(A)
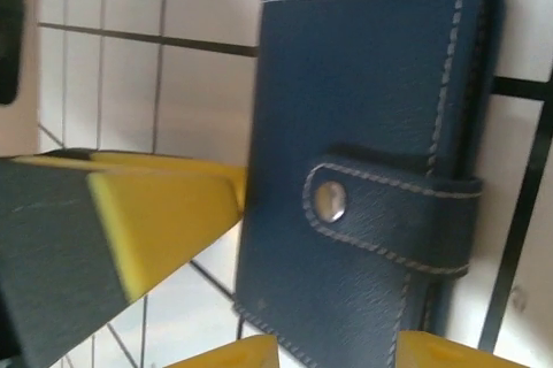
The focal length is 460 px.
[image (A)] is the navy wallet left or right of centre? Right
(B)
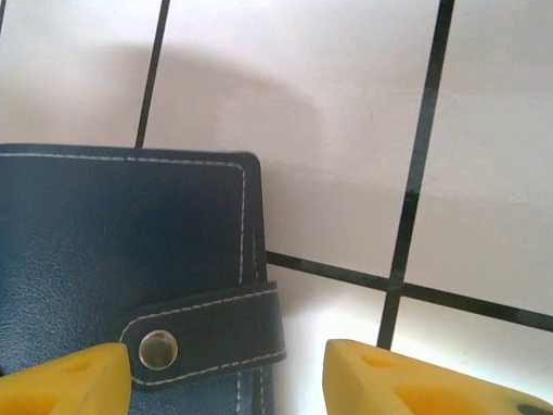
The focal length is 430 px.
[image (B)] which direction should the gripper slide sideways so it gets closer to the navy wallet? Left
